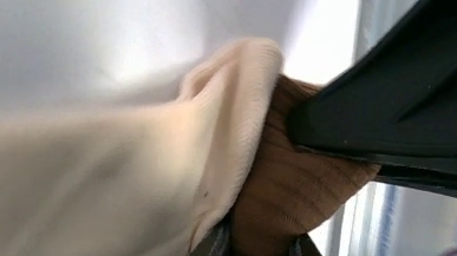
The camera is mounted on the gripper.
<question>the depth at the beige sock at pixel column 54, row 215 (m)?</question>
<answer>0.103m</answer>
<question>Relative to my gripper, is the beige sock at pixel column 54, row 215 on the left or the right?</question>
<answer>left</answer>
